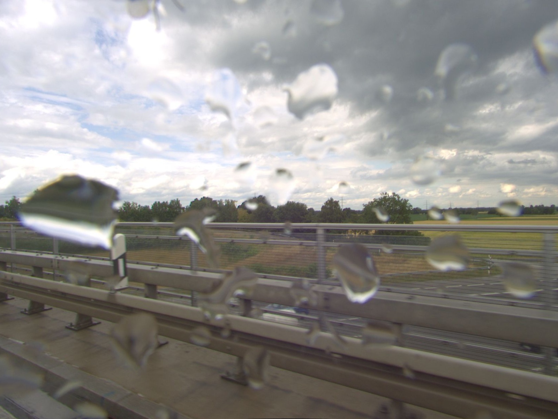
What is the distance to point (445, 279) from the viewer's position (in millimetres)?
43660

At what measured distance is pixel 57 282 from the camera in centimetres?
687

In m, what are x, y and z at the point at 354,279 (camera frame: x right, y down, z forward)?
(10.18, 9.18, 46.04)

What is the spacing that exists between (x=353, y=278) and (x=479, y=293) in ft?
50.4

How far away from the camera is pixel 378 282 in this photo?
1709 inches

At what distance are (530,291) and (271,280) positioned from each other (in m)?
29.5

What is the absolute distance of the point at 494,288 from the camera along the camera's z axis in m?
38.2

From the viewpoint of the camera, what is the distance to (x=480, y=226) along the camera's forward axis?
111 inches

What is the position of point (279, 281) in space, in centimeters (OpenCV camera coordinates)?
(4, 869, 4278)

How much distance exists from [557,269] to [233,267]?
194ft

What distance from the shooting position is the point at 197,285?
134 ft

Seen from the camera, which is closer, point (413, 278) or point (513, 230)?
point (513, 230)

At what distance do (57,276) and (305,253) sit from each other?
70940mm

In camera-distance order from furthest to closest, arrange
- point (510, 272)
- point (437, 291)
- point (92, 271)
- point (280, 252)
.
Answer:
point (280, 252) → point (437, 291) → point (92, 271) → point (510, 272)

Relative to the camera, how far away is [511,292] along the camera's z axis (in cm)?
3609

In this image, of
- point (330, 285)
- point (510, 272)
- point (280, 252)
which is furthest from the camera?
point (280, 252)

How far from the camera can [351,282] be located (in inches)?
1712

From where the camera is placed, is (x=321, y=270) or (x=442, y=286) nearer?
(x=442, y=286)

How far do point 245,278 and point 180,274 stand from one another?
14.4 metres

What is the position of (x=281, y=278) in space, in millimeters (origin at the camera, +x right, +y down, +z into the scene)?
(349, 8756, 45002)

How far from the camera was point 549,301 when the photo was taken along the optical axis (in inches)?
1296

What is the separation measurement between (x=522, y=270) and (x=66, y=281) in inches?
302

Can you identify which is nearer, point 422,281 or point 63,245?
point 63,245
